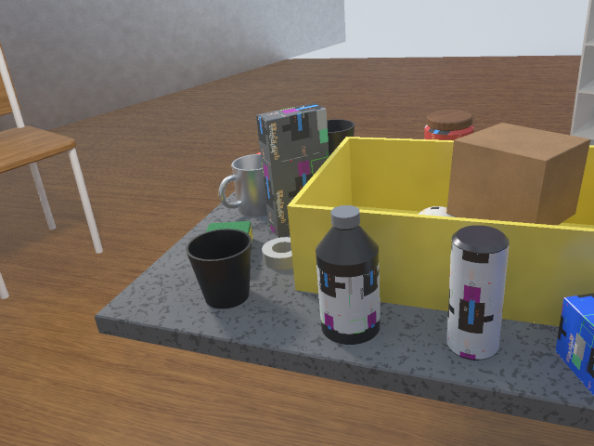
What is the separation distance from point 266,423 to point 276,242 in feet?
2.361

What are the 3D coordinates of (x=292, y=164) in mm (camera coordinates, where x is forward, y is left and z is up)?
(817, 6, 85)

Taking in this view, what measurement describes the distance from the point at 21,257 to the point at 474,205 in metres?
2.038

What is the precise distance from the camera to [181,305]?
2.341 feet

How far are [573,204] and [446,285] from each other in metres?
0.203

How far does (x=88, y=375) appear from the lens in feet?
5.136

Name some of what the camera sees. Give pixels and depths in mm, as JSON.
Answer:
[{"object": "bottle", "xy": [348, 280], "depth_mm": 579}, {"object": "mug", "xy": [246, 187], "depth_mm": 908}, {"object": "cup", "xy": [223, 273], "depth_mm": 665}]

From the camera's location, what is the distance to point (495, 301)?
0.544 metres

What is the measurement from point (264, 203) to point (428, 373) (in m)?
0.439

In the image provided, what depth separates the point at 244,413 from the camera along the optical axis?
139.3cm

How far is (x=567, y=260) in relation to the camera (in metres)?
0.579

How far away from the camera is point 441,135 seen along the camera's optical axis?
0.887 metres

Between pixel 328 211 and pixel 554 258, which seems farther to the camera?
pixel 328 211

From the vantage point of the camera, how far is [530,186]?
62.4cm

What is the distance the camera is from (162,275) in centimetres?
78.3

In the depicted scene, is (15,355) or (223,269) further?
(15,355)

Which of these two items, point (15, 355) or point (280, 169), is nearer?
point (280, 169)

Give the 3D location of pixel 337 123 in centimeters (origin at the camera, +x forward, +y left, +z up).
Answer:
(101.9, -7.4, 18.2)
